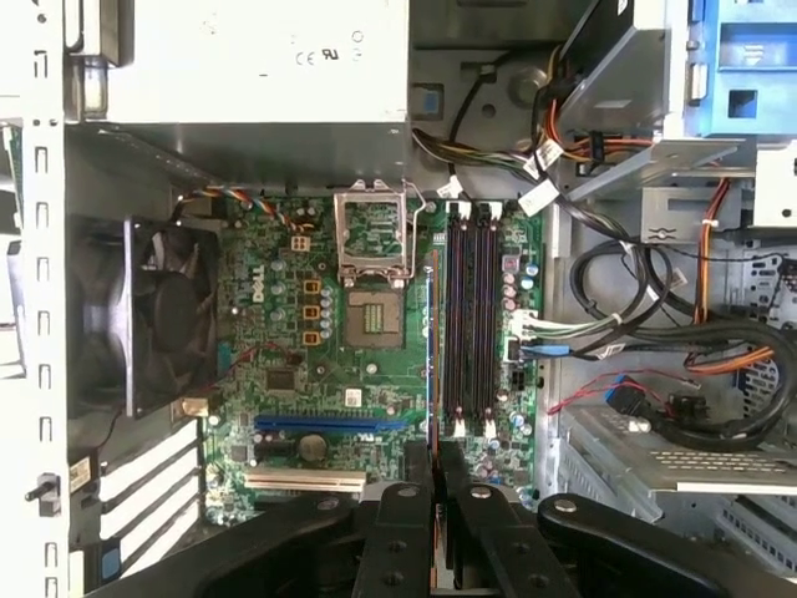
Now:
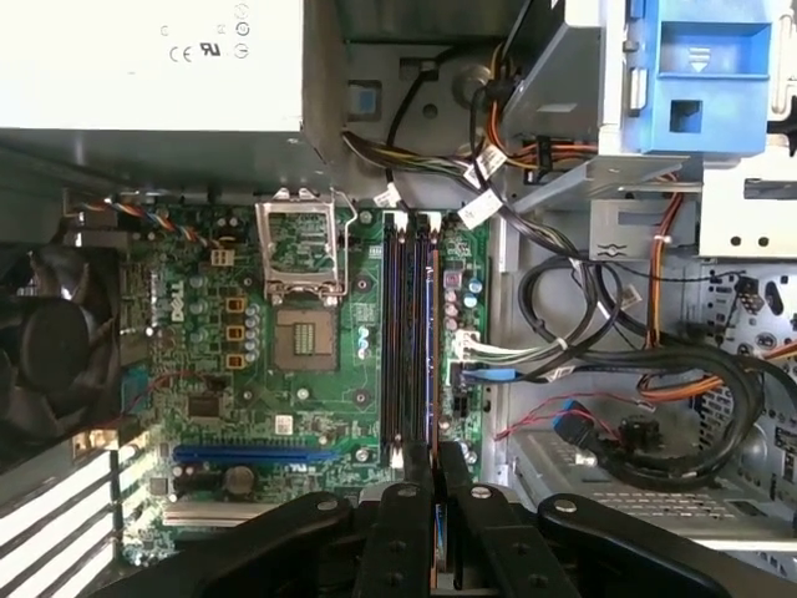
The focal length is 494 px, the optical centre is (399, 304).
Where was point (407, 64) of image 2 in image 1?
[468, 68]
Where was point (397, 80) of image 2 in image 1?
[458, 82]
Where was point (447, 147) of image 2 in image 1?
[504, 143]
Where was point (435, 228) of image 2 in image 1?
[495, 216]
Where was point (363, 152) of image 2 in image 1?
[429, 148]
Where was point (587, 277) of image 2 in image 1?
[638, 259]
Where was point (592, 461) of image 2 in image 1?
[645, 427]
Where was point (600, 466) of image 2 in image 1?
[654, 431]
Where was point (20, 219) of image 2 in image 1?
[143, 205]
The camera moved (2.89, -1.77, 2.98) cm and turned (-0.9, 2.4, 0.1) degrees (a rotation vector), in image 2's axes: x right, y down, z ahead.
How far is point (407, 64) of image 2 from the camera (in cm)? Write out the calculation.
In image 1: (468, 68)
Lens distortion: small
Corrected for the turn = (468, 68) rotated by (0.9, -2.4, -0.1) degrees = (447, 59)
Shift in x = 447 - 407 = 40 px
Pixels from centre = 447 - 399 = 48 px
Depth = (focal length * move right - pixels from centre * move ahead) / shift = (494 * 2.89 - 48 * 2.98) / 40 = (1427.66 - 143.04) / 40 = 1284.62 / 40 = 32.1 cm
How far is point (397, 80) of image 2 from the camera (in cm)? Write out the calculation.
In image 1: (458, 82)
Lens distortion: small
Corrected for the turn = (458, 82) rotated by (0.9, -2.4, -0.1) degrees = (437, 73)
Shift in x = 437 - 397 = 40 px
Pixels from centre = 437 - 399 = 38 px
Depth = (focal length * move right - pixels from centre * move ahead) / shift = (494 * 2.89 - 38 * 2.98) / 40 = (1427.66 - 113.24) / 40 = 1314.42 / 40 = 32.9 cm
